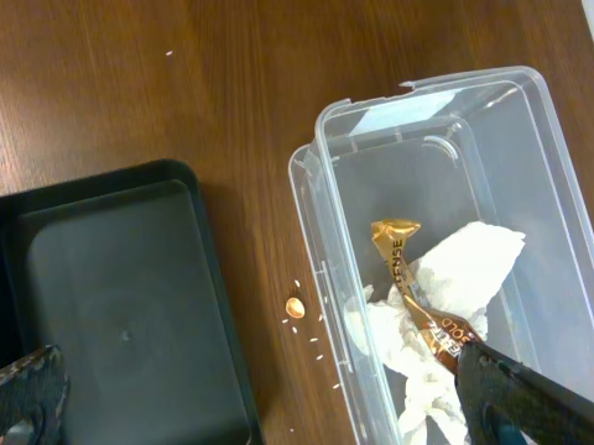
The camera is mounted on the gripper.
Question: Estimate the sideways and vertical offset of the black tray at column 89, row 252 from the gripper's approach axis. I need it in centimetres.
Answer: 15.5 cm left, 10.6 cm down.

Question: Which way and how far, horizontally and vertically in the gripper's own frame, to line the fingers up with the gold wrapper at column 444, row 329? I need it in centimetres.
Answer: 15.0 cm right, 15.5 cm down.

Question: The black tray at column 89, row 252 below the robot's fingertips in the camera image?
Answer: No.

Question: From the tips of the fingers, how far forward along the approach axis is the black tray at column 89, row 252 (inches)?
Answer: About 9.2 in.

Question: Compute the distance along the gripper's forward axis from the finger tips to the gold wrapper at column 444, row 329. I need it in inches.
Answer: About 7.6 in.

